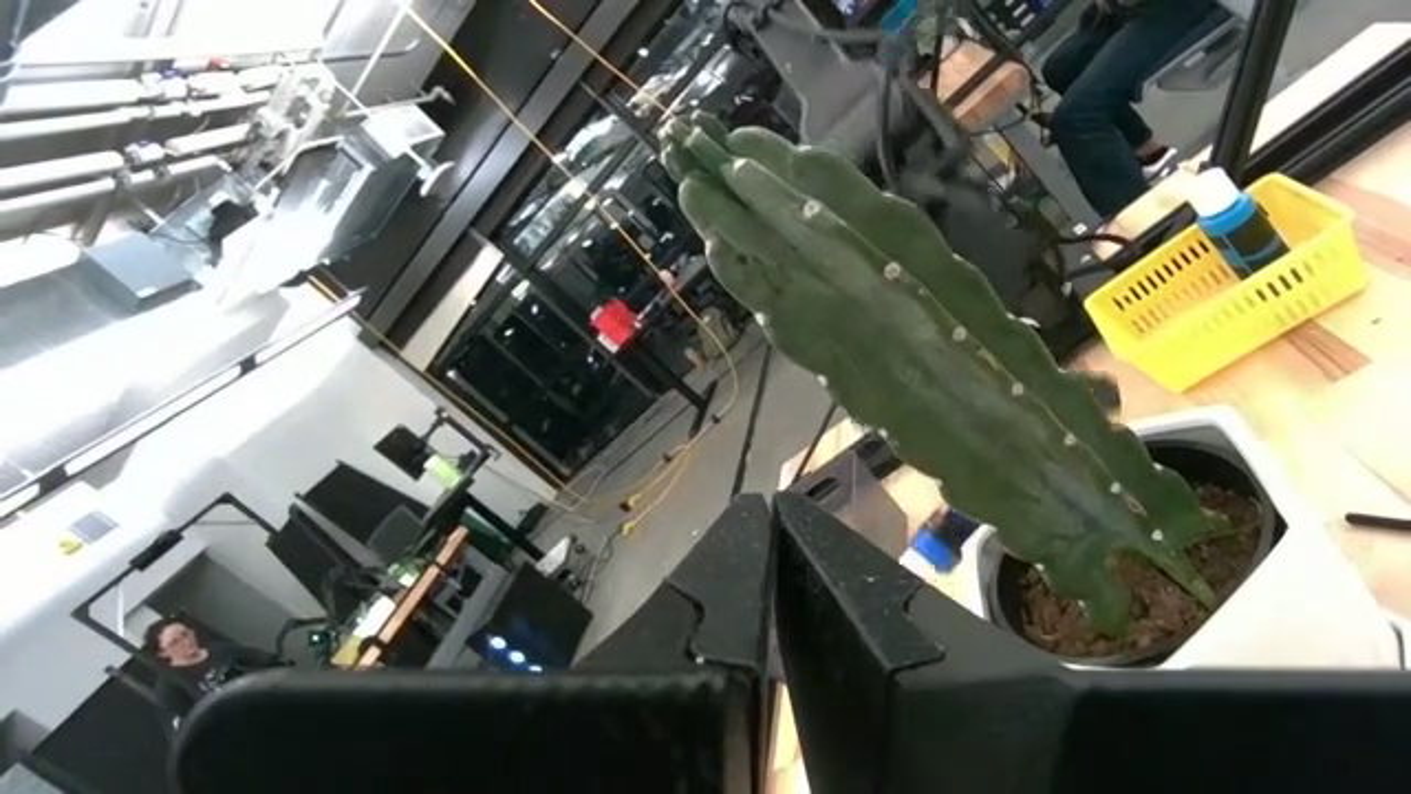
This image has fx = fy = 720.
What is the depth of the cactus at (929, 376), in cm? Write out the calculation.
True size ~ 6.0 cm
Endpoints: (880, 430), (998, 301)
Apparent size = sqrt((998 - 880)**2 + (430 - 301)**2) = 175 px
Depth = focal length * true size / apparent size = 720 * 6.0 / 175 = 24.7 cm
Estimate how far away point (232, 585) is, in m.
3.582
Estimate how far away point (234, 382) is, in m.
4.126
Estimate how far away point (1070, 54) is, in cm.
209.3
